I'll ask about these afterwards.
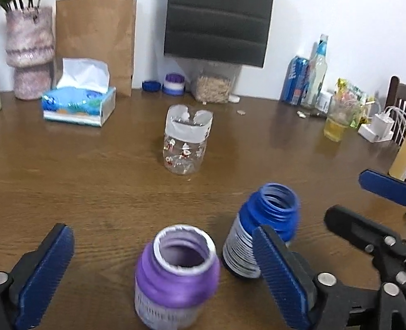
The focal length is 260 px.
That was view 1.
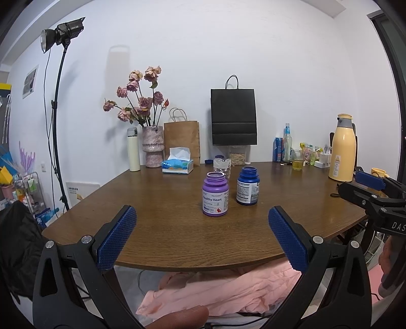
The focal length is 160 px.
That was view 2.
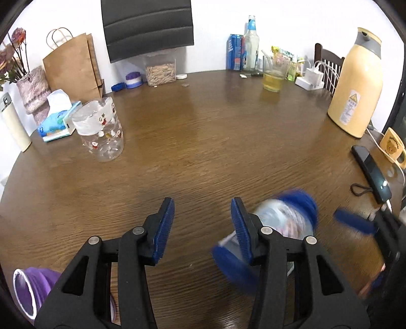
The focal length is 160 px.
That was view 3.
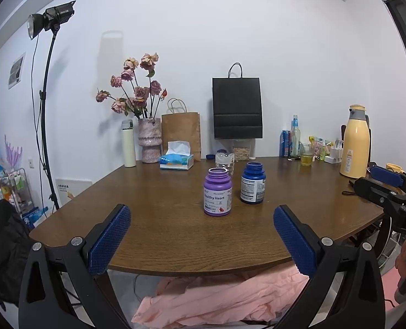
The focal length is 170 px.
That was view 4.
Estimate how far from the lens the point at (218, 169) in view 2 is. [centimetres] About 57.5 cm
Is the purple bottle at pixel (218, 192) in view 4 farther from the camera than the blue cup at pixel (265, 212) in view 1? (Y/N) Y
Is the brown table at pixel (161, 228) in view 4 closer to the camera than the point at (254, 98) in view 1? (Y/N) Y
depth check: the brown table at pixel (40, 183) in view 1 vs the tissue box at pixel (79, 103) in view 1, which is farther The tissue box
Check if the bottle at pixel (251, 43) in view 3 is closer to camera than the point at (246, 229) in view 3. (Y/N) N
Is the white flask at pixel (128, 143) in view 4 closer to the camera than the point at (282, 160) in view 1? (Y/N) N
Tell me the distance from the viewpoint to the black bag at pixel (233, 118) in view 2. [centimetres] About 82.5 cm
